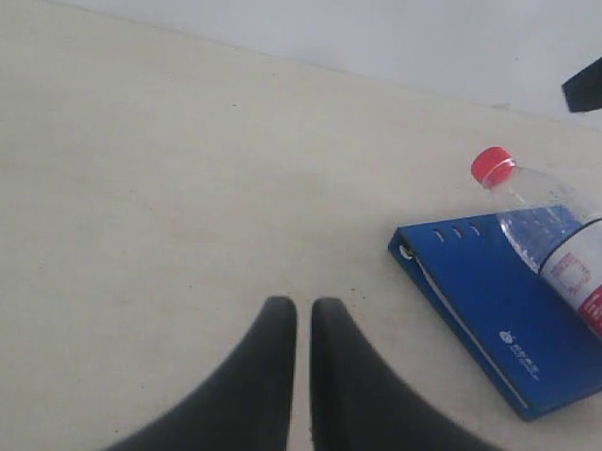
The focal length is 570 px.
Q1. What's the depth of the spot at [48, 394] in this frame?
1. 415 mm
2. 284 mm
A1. 2. 284 mm

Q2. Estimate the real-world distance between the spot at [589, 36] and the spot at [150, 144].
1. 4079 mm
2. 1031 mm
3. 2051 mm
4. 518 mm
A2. 4. 518 mm

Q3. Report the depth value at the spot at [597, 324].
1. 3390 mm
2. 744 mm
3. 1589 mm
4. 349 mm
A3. 4. 349 mm

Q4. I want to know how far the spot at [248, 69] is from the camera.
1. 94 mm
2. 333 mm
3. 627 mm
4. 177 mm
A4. 3. 627 mm

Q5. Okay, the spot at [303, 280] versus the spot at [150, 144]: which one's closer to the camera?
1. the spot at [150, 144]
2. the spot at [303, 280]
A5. 2. the spot at [303, 280]

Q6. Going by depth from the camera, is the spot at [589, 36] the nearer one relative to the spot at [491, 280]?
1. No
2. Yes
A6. 1. No

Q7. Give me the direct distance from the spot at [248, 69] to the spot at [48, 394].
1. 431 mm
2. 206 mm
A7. 1. 431 mm

